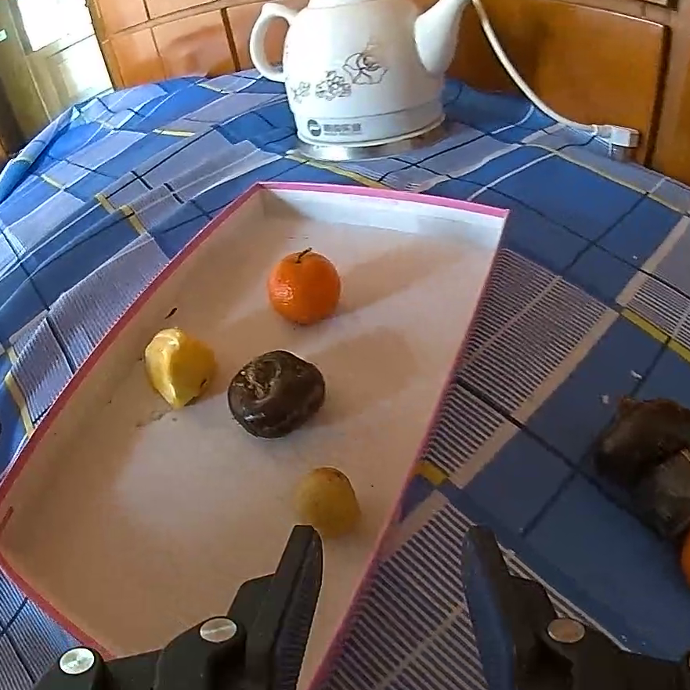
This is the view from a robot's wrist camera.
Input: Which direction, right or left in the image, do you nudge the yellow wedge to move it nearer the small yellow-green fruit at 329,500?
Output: Right
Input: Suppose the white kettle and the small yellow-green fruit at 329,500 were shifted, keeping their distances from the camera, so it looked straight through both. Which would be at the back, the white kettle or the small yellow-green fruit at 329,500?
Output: The white kettle
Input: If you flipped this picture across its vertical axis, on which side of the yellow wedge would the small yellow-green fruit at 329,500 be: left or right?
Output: Left
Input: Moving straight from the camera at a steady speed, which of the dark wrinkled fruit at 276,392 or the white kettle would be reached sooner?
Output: The dark wrinkled fruit
